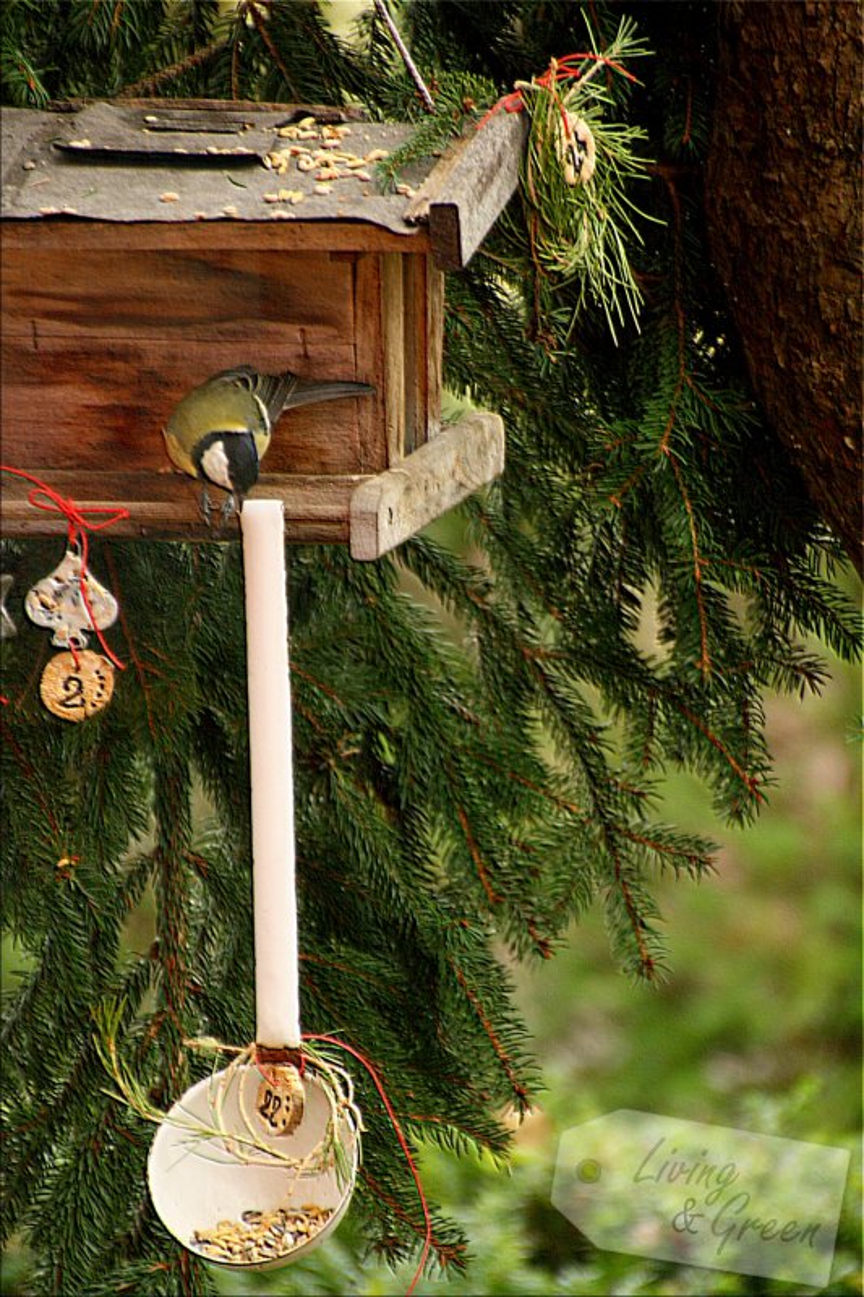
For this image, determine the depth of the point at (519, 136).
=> The z-distance from the camera to the point at (519, 136) is 123.1 centimeters.
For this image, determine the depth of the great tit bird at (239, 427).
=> The z-distance from the camera to the great tit bird at (239, 427) is 117.1 centimeters.
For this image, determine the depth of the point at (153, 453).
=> The z-distance from the camera to the point at (153, 453) is 124.3 centimeters.
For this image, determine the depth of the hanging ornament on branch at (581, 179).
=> The z-distance from the camera to the hanging ornament on branch at (581, 179) is 123.0 centimeters.
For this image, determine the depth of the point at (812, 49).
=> The z-distance from the camera to the point at (812, 49) is 139.2 centimeters.
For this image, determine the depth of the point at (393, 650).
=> The z-distance from the camera to the point at (393, 650) is 159.5 centimeters.
